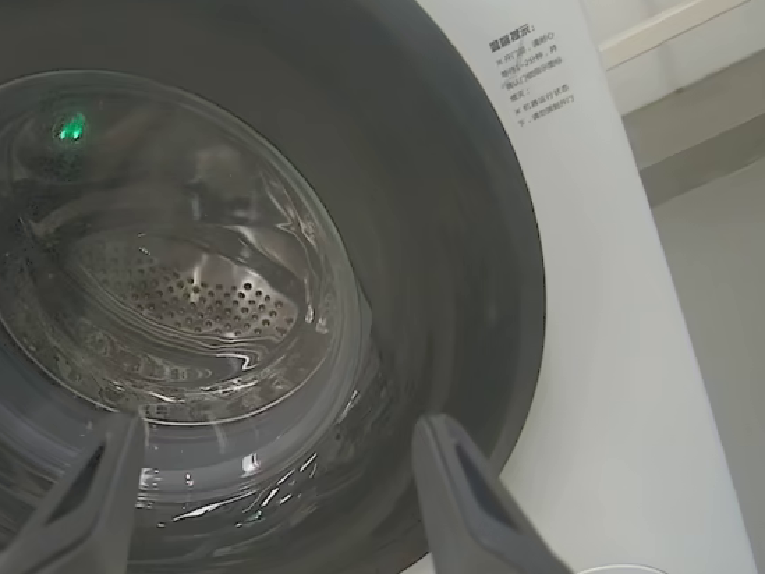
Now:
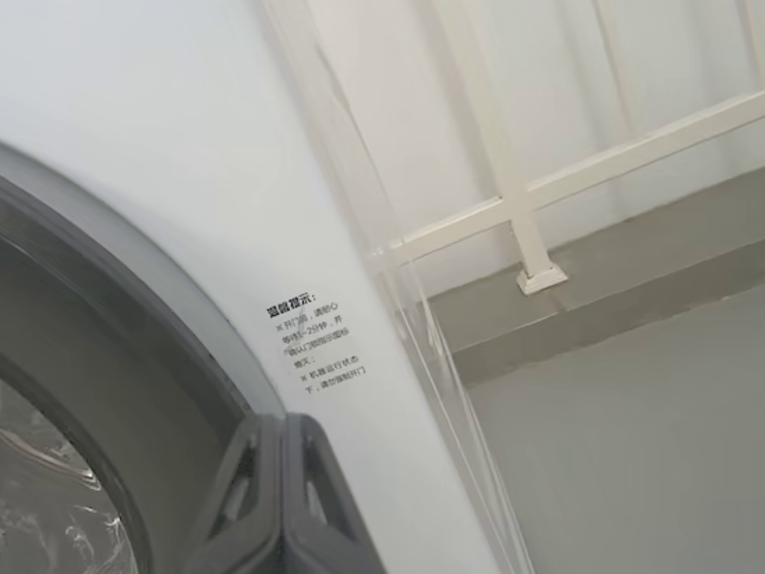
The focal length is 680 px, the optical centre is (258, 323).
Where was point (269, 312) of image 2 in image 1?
[491, 46]
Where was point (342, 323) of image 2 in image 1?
[556, 53]
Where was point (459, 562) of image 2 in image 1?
[643, 282]
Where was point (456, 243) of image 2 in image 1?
hidden
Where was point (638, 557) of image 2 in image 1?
[734, 370]
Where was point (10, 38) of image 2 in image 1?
out of view
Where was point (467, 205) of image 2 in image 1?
hidden
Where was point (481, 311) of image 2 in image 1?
hidden
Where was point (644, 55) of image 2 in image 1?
out of view
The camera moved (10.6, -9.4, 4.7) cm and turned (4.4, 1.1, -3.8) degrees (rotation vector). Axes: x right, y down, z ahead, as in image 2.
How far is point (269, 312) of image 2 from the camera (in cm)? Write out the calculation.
In image 1: (491, 46)
Lens distortion: small
Without the rotation = (491, 46) rotated by (-4.4, -1.1, 3.8) degrees = (486, 122)
Disparity in x = 486 - 269 = 217 px
Pixels from centre = 486 - 258 = 228 px
Depth = (focal length × move right - pixels from centre × move ahead) / disparity = (680 × 10.6 - 228 × 4.7) / 217 = (7208 - 1071.6) / 217 = 6136.4 / 217 = 28.3 cm
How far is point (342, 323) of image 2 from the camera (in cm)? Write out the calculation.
In image 1: (556, 53)
Lens distortion: small
Without the rotation = (556, 53) rotated by (-4.4, -1.1, 3.8) degrees = (548, 133)
Disparity in x = 548 - 342 = 206 px
Pixels from centre = 548 - 258 = 290 px
Depth = (focal length × move right - pixels from centre × move ahead) / disparity = (680 × 10.6 - 290 × 4.7) / 206 = (7208 - 1363) / 206 = 5845 / 206 = 28.4 cm
